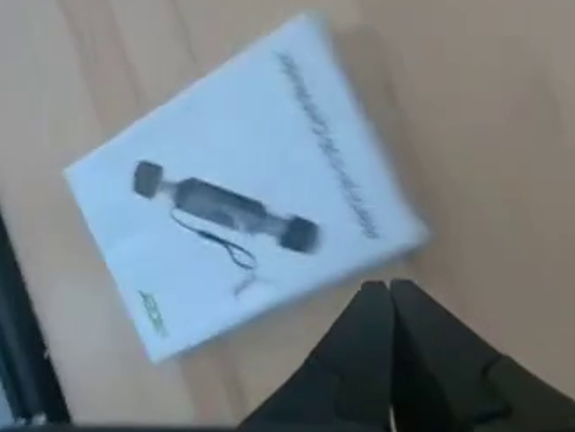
Input: From the camera, how far is point (384, 151) (mm)? A rough figure will do.
Output: 187
Input: From the camera, how far is point (29, 264) (mm)? A rough figure will do.
Output: 259
Input: From the camera, how far is point (16, 112) (mm)? A rough figure will do.
Output: 251
Input: From the camera, how far is point (551, 154) (mm)? A rough figure will do.
Output: 172
Input: From the camera, how far is point (39, 163) (mm)? A rough figure will do.
Output: 249
Input: From the camera, how far is point (536, 399) (mm)? A rough figure will do.
Output: 61
Input: How far from the camera would you say point (429, 29) is (mm)? A rough figure will do.
Output: 181
Input: Checking: how far is point (39, 163) from point (29, 264) (mm)? A rough figure will do.
Output: 45
